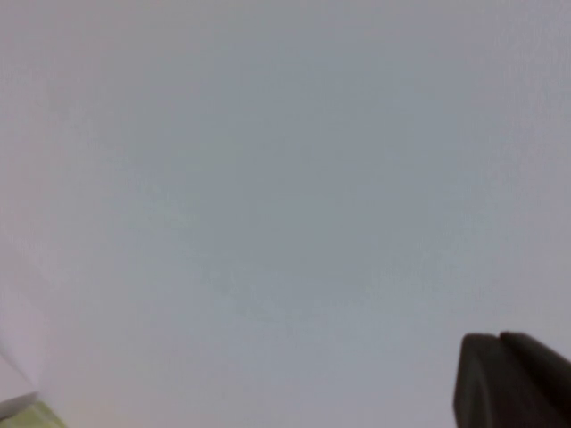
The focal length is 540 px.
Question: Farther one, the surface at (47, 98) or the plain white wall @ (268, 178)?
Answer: the surface at (47, 98)

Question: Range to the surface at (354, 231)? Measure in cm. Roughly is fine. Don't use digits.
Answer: forty-five centimetres

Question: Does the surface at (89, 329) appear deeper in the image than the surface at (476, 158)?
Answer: yes

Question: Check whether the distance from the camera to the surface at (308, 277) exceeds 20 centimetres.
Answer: yes

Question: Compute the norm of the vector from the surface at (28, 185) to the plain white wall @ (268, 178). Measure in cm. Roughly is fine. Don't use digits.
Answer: thirty-seven centimetres

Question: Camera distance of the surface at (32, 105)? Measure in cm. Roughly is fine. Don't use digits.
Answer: sixty-four centimetres

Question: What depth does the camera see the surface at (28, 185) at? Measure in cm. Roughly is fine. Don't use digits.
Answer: sixty-nine centimetres

